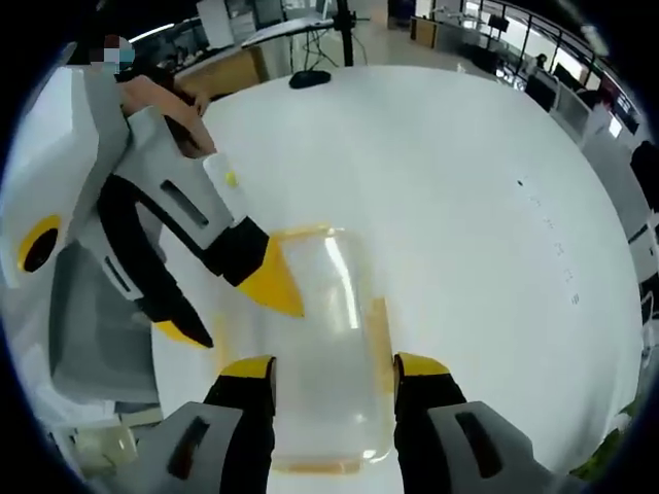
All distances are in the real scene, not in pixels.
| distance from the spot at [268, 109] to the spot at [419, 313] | 45.9 centimeters |
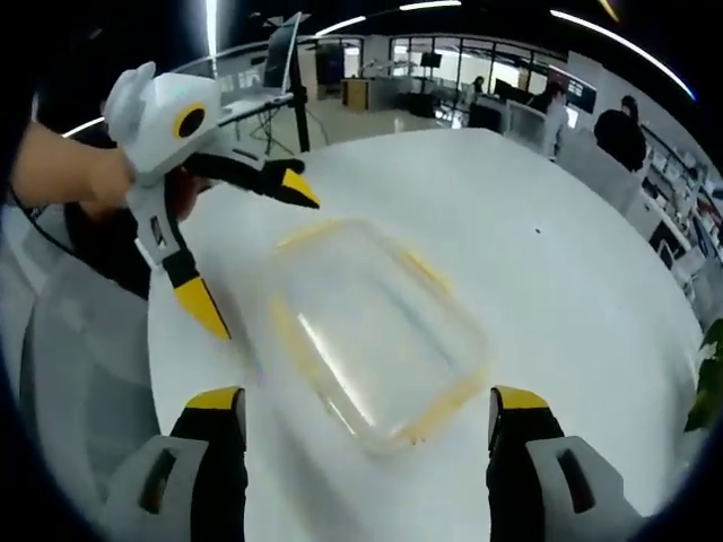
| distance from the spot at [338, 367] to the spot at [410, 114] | 472.1 centimeters |
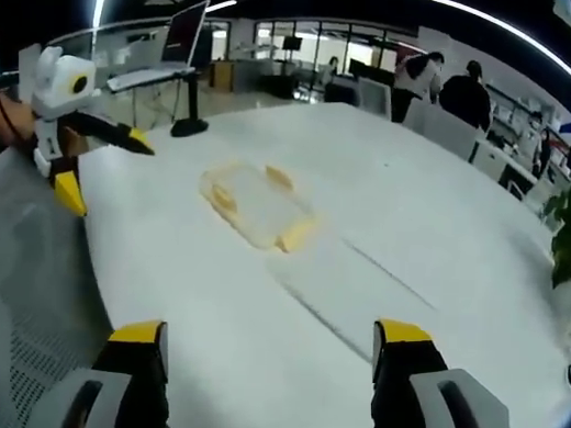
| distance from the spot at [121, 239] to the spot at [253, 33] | 614.0 centimeters |
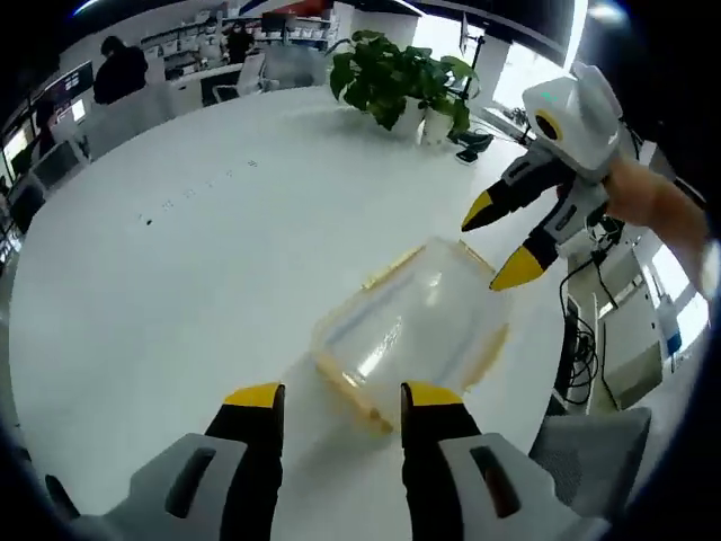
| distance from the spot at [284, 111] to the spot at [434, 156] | 45.4 centimeters |
